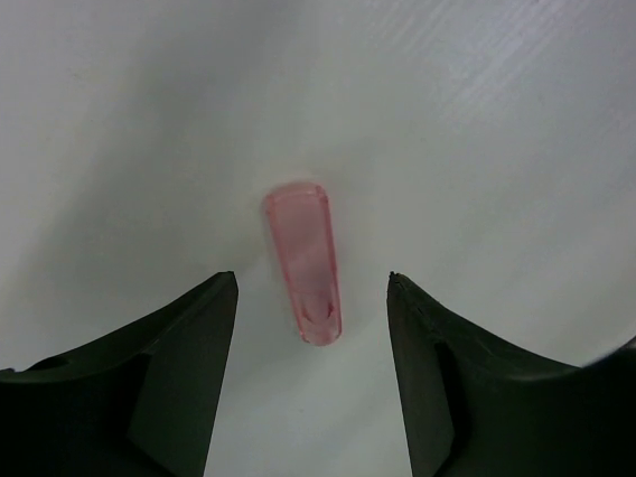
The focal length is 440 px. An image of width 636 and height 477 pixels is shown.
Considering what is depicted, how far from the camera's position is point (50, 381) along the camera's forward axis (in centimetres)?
5.6

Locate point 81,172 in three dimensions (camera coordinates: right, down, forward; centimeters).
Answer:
(-9.6, -2.7, 17.8)

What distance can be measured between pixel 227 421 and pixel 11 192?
0.161 m

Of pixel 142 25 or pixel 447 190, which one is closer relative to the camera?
pixel 142 25

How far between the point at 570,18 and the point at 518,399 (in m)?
0.183

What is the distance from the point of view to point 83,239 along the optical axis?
19.2 centimetres

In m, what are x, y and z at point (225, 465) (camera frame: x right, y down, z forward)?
(-0.056, 0.137, 0.269)

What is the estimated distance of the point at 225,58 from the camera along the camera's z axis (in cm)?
16.5

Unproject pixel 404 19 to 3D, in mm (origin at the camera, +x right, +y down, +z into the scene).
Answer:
(33, -84, 165)

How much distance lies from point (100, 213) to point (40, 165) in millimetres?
28

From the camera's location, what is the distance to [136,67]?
0.163 meters

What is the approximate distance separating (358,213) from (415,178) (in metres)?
0.030

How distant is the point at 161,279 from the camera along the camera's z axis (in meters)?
0.205

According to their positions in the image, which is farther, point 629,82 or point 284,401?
point 284,401

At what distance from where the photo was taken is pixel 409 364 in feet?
0.361

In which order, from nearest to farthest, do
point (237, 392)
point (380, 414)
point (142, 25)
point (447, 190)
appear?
1. point (142, 25)
2. point (447, 190)
3. point (237, 392)
4. point (380, 414)

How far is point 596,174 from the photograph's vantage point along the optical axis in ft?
0.676

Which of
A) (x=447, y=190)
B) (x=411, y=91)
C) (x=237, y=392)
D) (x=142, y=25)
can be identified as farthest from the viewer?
(x=237, y=392)

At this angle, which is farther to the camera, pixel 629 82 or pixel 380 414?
pixel 380 414

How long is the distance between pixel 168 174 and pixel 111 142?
2.4cm

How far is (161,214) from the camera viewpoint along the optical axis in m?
0.190

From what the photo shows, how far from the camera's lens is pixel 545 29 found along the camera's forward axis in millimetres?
173

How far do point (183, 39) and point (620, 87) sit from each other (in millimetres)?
186
